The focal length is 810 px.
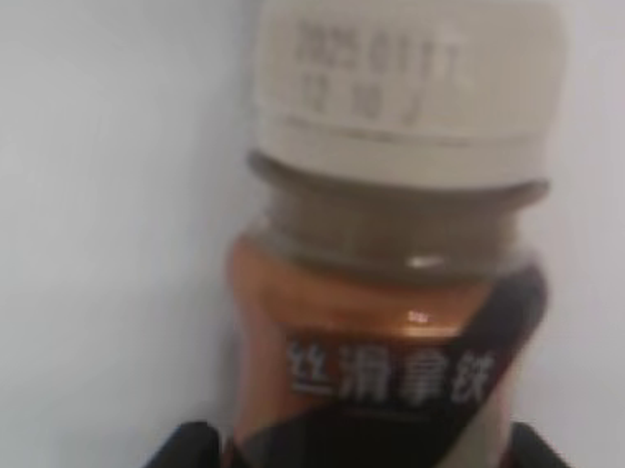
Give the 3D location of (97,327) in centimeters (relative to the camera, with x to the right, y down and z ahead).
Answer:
(-3.3, 1.4, 12.4)

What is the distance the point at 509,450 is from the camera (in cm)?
10.5

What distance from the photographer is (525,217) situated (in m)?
0.119

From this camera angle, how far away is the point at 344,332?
0.077 meters

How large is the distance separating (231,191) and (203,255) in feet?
0.035

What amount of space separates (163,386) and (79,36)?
2.10 inches

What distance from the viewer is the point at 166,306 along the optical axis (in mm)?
123

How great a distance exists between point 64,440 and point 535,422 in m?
0.076

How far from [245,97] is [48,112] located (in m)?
0.027

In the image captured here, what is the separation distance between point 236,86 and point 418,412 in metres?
0.056

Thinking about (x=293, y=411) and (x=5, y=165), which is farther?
(x=5, y=165)

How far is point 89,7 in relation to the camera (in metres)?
0.110

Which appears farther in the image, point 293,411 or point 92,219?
point 92,219

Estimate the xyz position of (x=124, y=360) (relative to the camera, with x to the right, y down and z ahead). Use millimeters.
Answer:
(-29, 20, 126)

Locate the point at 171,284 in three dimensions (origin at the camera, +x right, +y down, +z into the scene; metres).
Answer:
(-0.021, 0.008, 0.122)

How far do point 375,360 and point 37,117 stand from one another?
0.211ft

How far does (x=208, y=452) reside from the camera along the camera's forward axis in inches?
4.18

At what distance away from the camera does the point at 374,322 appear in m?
0.077

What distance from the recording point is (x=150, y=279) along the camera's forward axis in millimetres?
122

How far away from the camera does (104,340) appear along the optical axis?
125 millimetres
